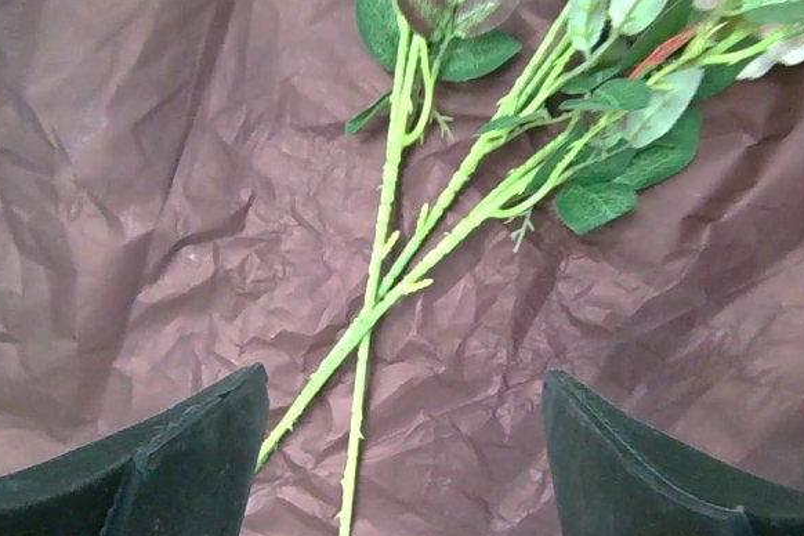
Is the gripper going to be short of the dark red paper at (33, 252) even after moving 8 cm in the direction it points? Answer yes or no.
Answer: yes
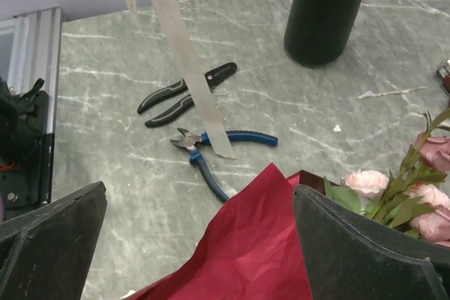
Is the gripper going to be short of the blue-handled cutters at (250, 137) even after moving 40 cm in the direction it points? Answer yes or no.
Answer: no
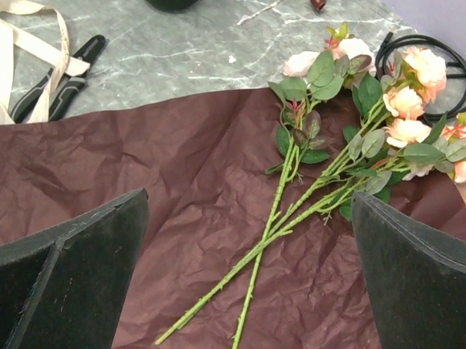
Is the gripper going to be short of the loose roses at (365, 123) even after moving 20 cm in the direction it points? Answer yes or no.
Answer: yes
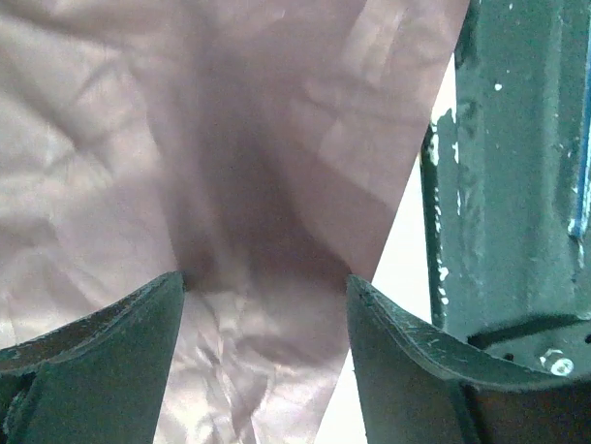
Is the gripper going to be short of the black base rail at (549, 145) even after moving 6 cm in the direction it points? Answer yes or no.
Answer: no
